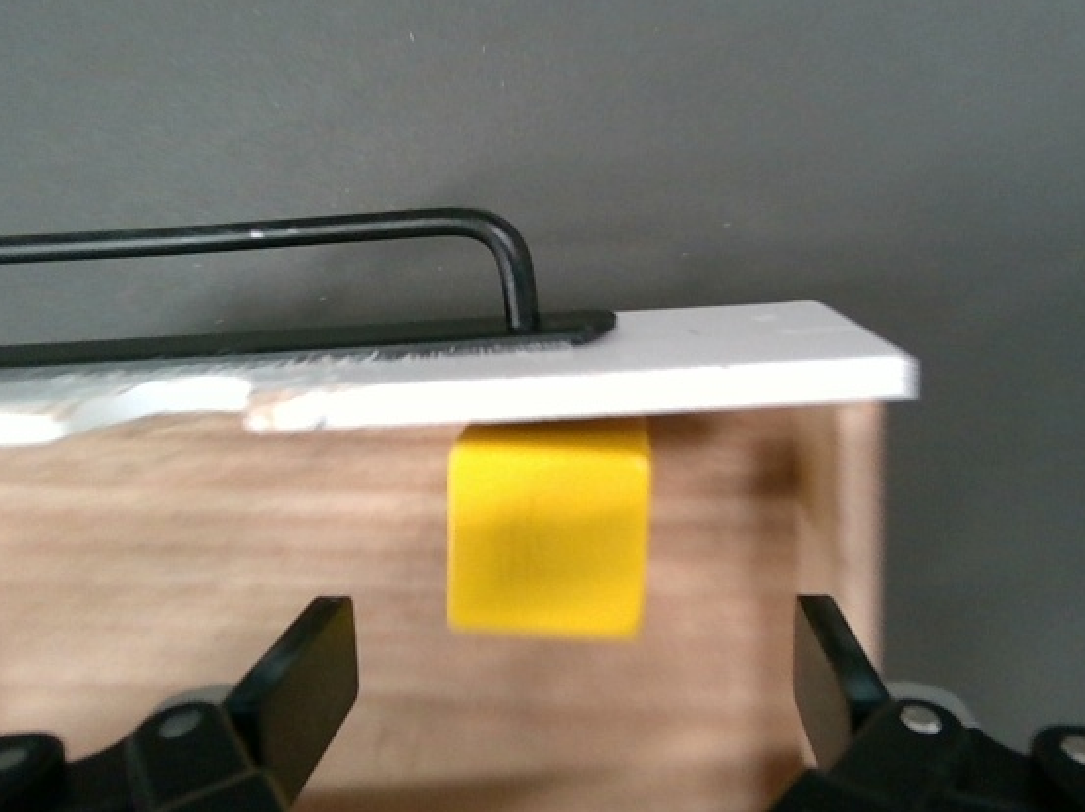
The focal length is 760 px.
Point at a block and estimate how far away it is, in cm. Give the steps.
Pixel: (548, 528)
Edges: (449, 527), (649, 531)
Size in pixels = sqrt((649 - 449)^2 + (531 - 527)^2) = 200 px
True size ≈ 4.8 cm
Depth = focal length * true size / size in pixels = 760 * 4.8 / 200 = 18.2 cm
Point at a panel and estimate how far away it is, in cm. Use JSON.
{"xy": [564, 375], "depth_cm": 16.4}
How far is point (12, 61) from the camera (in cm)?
31.7
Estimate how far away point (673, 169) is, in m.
0.330
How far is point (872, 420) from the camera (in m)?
0.181
